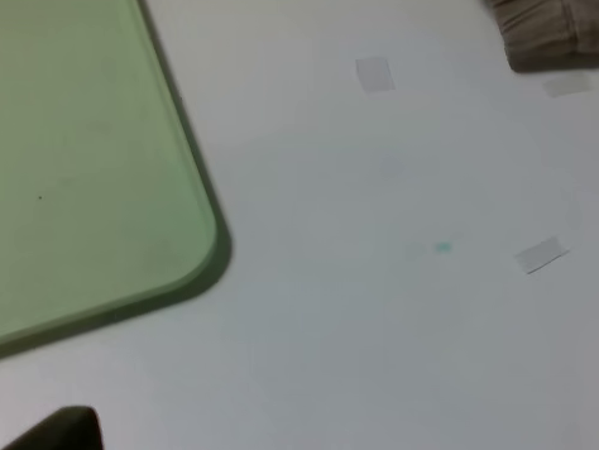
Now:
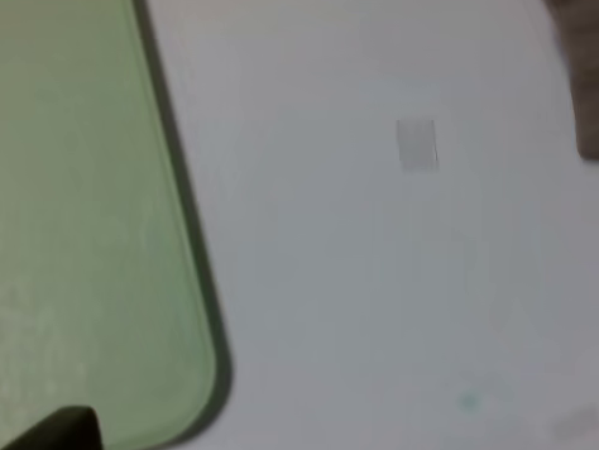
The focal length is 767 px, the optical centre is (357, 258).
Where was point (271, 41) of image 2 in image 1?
[247, 19]
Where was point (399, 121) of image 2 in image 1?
[358, 61]
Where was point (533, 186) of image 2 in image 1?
[476, 93]
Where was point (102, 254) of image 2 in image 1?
[113, 166]
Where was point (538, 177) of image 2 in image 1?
[479, 86]
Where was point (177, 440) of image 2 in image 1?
[182, 295]
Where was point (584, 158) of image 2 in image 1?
[515, 72]
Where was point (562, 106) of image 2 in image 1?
[492, 39]
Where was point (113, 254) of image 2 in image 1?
[122, 166]
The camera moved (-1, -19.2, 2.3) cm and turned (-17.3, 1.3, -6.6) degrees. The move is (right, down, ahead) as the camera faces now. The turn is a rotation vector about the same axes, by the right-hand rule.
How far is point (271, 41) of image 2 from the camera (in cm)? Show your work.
In image 1: (247, 19)
Lens distortion: small
Corrected for the turn = (247, 19) rotated by (17.3, -1.3, 6.6) degrees = (257, -287)
Parallax in y = -287 - 41 = -328 px
Pixels from centre = -287 - 258 = -545 px
Depth = (focal length * move down - pixels from centre * move ahead) / parallax = (767 * (-19.2) - (-545) * 2.3) / (-328) = (-14726.4 - (-1253.5)) / (-328) = -13472.9 / (-328) = 41.1 cm
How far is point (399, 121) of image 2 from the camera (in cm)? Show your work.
In image 1: (358, 61)
Lens distortion: small
Corrected for the turn = (358, 61) rotated by (17.3, -1.3, 6.6) degrees = (380, -215)
Parallax in y = -215 - 121 = -336 px
Pixels from centre = -215 - 258 = -473 px
Depth = (focal length * move down - pixels from centre * move ahead) / parallax = (767 * (-19.2) - (-473) * 2.3) / (-336) = (-14726.4 - (-1087.9)) / (-336) = -13638.5 / (-336) = 40.6 cm
